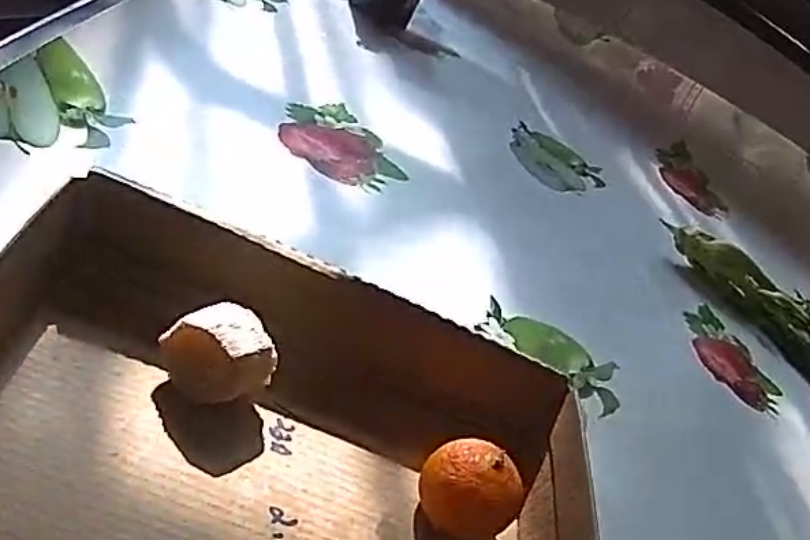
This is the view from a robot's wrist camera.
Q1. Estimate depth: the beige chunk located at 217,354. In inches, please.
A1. 10 in.

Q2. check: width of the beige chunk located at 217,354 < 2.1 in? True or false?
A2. True.

